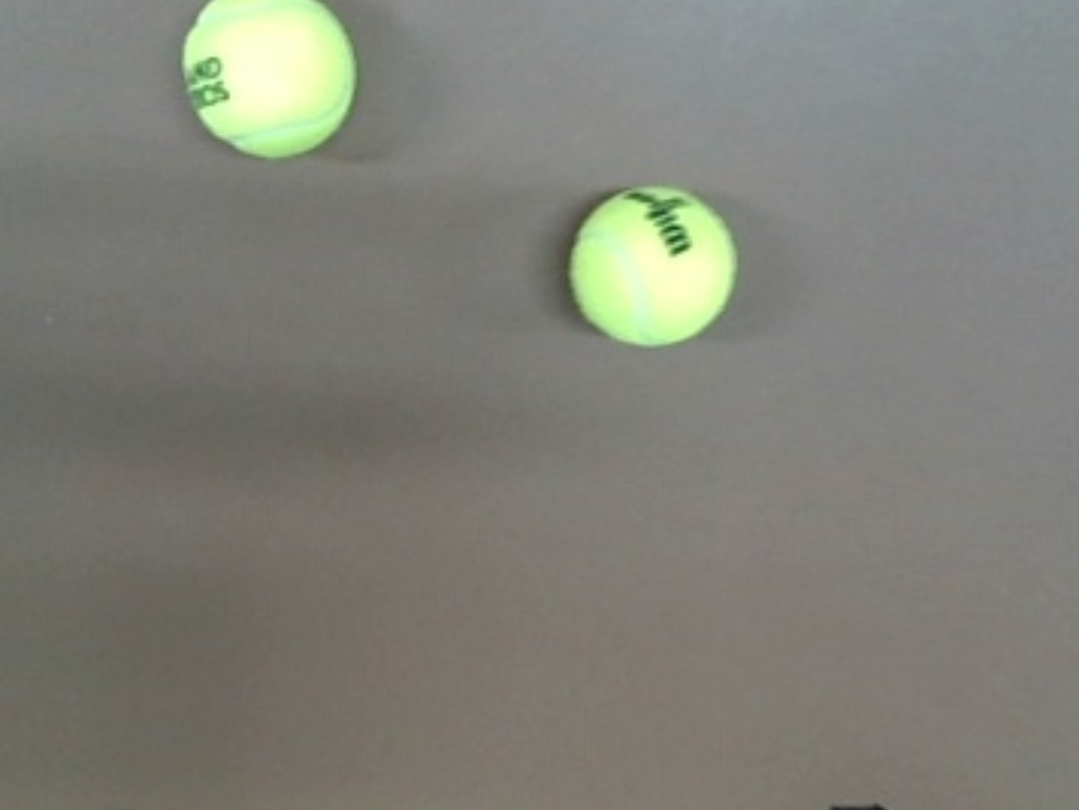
Operator: Could you tell me the width of the yellow-green tennis ball located at 264,58? No need to be exact.
Robot: I'd put it at 0.07 metres.
